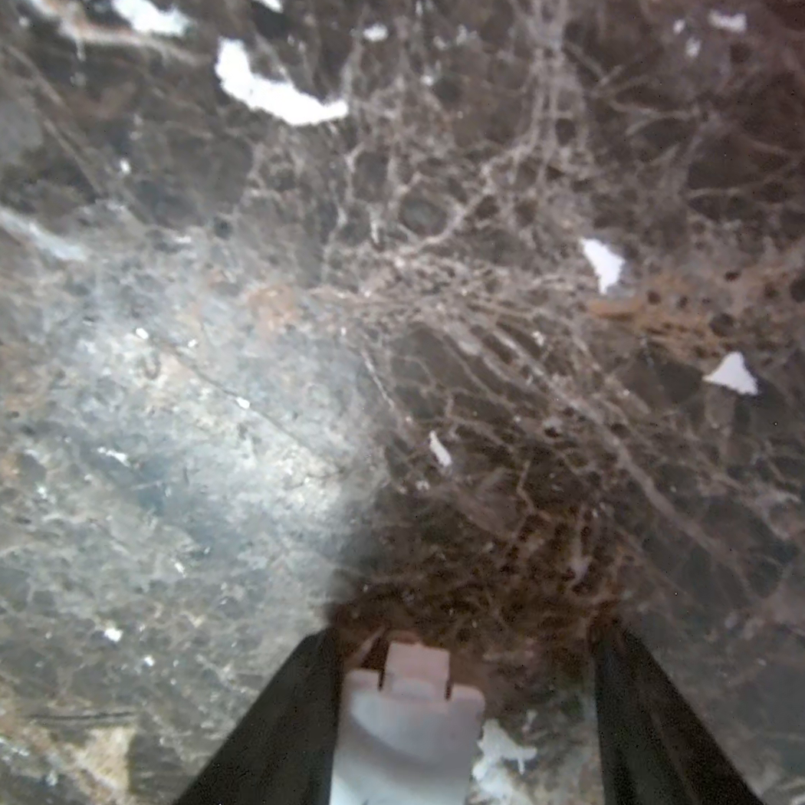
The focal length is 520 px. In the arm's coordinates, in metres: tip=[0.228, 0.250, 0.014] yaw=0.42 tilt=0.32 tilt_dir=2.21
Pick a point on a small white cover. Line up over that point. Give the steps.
Small white cover: at (409, 721)
Where the gripper would land: (457, 663)
Error right in the image ≈ -0.007 m
Error up in the image ≈ -0.006 m
Image right, in the arm's axes = (cos(yaw), sin(yaw)) = (cos(0.42), sin(0.42)) = (0.913, 0.408)
Image up, in the arm's axes = (-sin(yaw), cos(yaw)) = (-0.408, 0.913)
Move = error right × image right + error up × image up = -0.007 × (0.913, 0.408) + (-0.006) × (-0.408, 0.913) = (-0.004, -0.008) m
New position = tip + move = (0.228, 0.250) + (-0.004, -0.008) = (0.224, 0.242) m
Length of the move = √((-0.004)² + (-0.008)²) = 0.009 m
Lined up before moving (within 0.02 m)? 0.009 < 0.02, so yes
